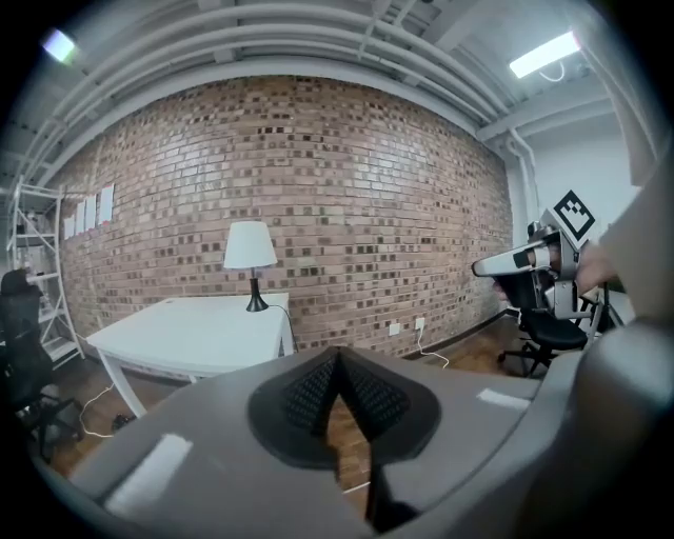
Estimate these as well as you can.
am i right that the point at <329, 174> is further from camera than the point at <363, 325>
no

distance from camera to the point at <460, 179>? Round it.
In this image, the depth of the point at <460, 179> is roughly 118 centimetres.

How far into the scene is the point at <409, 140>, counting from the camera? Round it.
The estimated depth of the point at <409, 140> from the camera is 100 centimetres.

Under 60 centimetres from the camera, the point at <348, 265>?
no

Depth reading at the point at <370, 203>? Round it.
The point at <370, 203> lies at roughly 98 centimetres from the camera.

